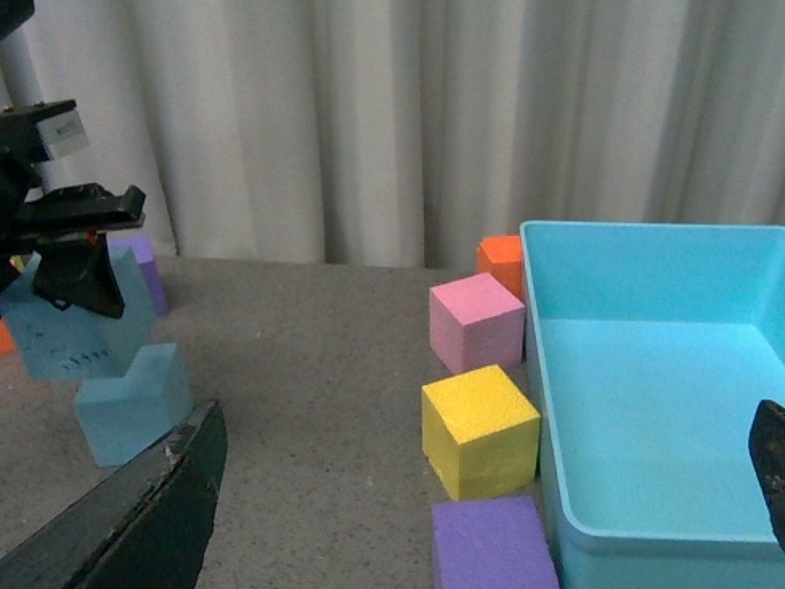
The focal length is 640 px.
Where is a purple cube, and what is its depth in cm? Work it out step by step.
Pixel: (495, 578)
Edges: (434, 576), (554, 573)
Apparent size = √((554 - 434)² + (576 - 573)²) = 120 px
Physical size ≈ 6.1 cm
Distance from the camera = focal length · physical size / apparent size = 640 · 6.1 / 120 = 32.5 cm
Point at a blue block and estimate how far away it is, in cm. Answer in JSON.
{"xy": [127, 411], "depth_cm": 42.7}
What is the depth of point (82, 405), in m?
0.419
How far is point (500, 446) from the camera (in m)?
0.408
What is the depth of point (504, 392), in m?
0.429
